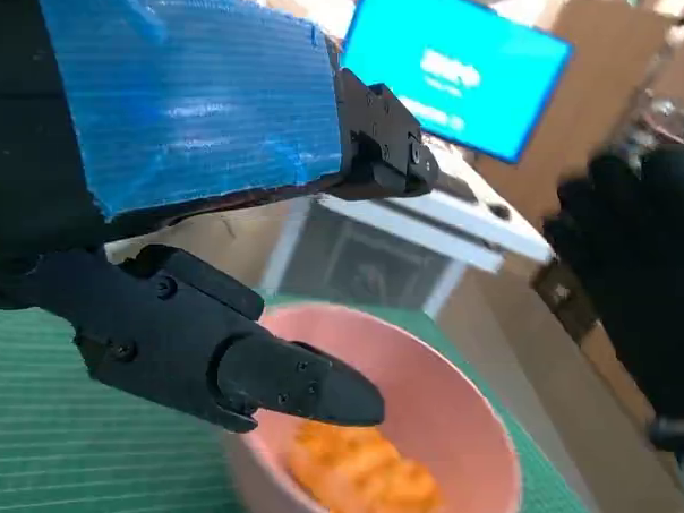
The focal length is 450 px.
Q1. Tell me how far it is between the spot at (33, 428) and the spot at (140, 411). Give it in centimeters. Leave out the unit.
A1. 6.1

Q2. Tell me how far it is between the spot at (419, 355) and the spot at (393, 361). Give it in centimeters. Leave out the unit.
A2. 2.2

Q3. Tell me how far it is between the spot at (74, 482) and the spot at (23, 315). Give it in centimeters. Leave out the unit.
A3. 15.2

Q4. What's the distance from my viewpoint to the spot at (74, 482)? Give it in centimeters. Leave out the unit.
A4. 24.8

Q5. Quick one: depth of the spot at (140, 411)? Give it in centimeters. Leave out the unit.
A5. 30.5

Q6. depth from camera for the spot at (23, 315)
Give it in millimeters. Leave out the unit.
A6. 337

